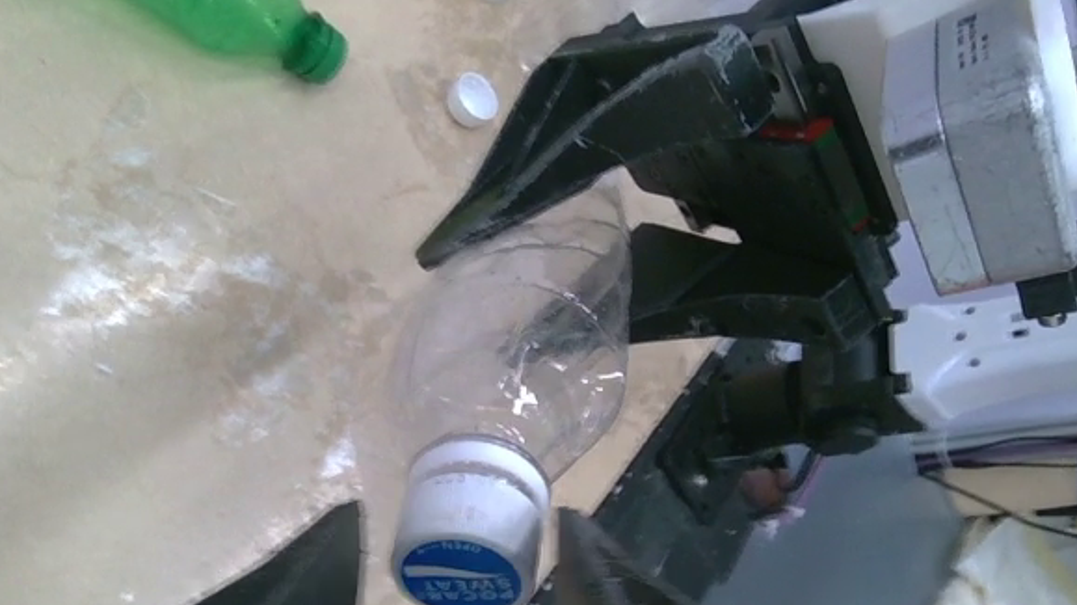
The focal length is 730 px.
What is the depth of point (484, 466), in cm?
15.1
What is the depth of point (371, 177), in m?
0.41
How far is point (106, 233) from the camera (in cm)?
31.4
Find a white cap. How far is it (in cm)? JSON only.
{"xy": [477, 494], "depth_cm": 14.6}
